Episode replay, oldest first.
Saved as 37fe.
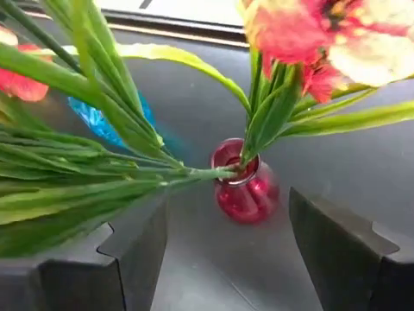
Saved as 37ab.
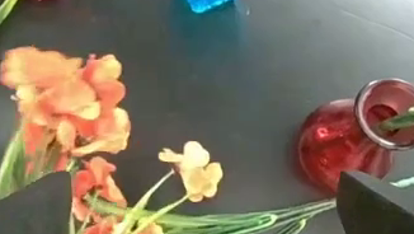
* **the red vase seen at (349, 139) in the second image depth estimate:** 11 inches
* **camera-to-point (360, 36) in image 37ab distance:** 15 inches
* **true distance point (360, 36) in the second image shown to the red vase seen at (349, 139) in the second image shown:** 5 inches
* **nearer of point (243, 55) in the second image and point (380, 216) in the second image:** Point (380, 216) in the second image
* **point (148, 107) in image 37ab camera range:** 14 inches
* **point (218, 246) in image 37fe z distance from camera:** 12 inches
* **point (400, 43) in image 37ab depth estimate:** 15 inches
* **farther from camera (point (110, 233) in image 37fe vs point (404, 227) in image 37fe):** Point (404, 227) in image 37fe
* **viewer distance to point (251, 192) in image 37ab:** 13 inches
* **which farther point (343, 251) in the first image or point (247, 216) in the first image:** Point (247, 216) in the first image
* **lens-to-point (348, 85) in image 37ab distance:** 14 inches
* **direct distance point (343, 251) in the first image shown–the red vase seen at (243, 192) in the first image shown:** 7 inches
